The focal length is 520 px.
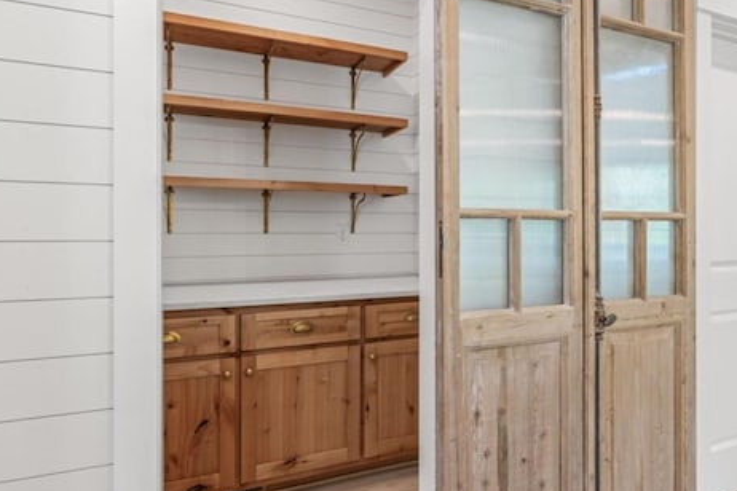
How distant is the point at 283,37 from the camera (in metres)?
2.54

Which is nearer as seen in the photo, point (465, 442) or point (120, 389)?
point (120, 389)

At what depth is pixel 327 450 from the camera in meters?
2.46

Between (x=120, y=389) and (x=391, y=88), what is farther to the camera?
(x=391, y=88)

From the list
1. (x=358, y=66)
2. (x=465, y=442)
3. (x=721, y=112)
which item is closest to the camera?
(x=465, y=442)

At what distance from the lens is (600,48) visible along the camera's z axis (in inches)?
71.1

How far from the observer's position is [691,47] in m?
1.97

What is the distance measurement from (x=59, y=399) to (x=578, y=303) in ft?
4.97

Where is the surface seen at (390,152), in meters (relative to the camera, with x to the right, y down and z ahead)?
(0.13, -0.58, 3.20)

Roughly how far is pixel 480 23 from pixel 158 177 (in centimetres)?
106

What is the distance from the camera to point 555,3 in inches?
66.2

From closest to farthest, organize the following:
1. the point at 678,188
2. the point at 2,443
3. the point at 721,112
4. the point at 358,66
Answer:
1. the point at 2,443
2. the point at 678,188
3. the point at 721,112
4. the point at 358,66

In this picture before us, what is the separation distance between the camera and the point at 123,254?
1.27 metres

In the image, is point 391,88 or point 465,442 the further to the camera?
point 391,88

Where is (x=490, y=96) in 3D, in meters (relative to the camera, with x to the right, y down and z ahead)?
(0.38, -0.47, 1.63)

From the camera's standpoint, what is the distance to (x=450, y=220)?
59.3 inches

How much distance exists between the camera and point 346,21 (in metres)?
3.05

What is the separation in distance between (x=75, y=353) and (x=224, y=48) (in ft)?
6.39

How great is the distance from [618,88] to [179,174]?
2037 mm

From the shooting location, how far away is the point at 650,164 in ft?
6.35

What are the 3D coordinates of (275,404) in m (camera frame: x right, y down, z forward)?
(-0.42, 0.71, 2.35)

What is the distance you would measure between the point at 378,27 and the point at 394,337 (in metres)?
1.86

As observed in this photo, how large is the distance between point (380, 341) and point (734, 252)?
1.71 m
